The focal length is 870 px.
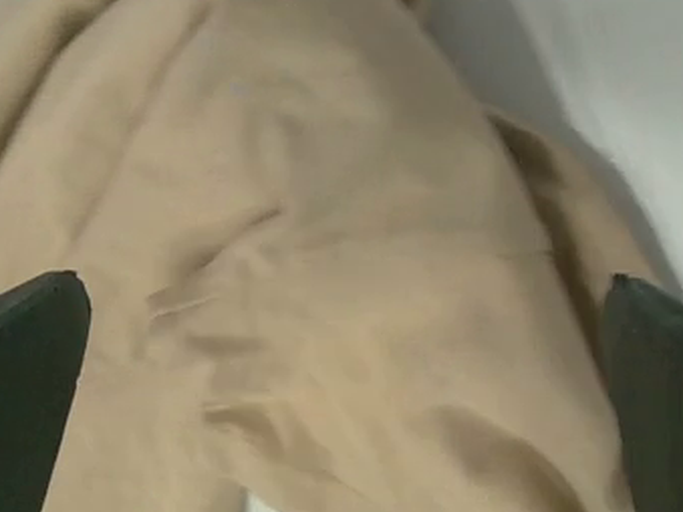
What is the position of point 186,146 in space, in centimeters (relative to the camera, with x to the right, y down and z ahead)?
(-4.3, -3.1, 23.9)

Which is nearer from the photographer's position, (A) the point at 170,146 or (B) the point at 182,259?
(A) the point at 170,146

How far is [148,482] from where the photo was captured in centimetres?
37.1

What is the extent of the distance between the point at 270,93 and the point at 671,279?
0.367ft

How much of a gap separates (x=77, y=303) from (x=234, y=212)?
0.329 ft

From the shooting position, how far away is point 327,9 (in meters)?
0.200

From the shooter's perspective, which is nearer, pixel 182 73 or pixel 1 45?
pixel 182 73

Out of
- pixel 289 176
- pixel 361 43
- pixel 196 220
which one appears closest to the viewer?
pixel 361 43

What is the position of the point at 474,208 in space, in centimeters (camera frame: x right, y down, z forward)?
(3.4, -1.2, 21.7)

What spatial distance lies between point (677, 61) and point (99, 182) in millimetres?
176

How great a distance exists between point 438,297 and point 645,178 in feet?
0.226

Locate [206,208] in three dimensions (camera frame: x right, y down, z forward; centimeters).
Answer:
(-3.9, -1.4, 25.1)

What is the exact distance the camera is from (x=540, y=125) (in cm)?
22.4

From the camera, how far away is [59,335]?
0.140 meters

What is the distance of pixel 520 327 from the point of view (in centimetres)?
23.7

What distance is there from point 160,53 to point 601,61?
11.4 cm

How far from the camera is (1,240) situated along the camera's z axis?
31.7cm

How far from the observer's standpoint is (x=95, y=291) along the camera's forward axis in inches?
12.00

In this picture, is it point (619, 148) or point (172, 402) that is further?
point (172, 402)

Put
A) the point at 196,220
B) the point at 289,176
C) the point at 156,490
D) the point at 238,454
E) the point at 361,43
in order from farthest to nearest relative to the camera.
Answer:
1. the point at 156,490
2. the point at 238,454
3. the point at 196,220
4. the point at 289,176
5. the point at 361,43

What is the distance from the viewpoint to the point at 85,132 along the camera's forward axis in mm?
263

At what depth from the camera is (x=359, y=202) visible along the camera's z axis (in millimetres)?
224

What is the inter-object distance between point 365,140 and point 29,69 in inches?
4.90
